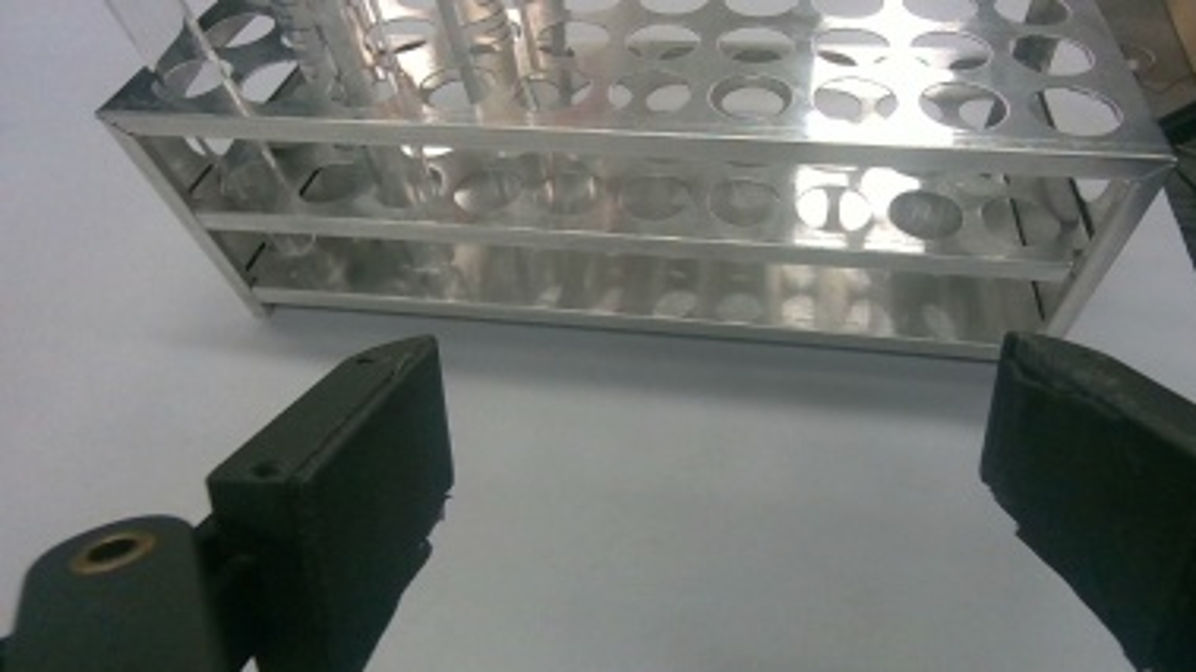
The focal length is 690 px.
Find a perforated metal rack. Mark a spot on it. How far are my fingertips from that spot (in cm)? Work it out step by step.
Where the fingertips would meet: at (722, 418), depth ≈ 11.2 cm
Perforated metal rack: at (894, 118), depth ≈ 15.2 cm
Forward = object depth - fingertip depth = 15.2 - 11.2 = 4.0 cm
Right of the fingertips ≈ 4.1 cm
Down from the fingertips ≈ -6.4 cm
Total distance = √(forward² + right² + down²) = √(4.0² + 4.1² + (-6.4)²) = 8.6 cm
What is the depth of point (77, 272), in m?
0.239
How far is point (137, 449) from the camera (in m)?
0.192
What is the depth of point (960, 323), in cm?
19.1
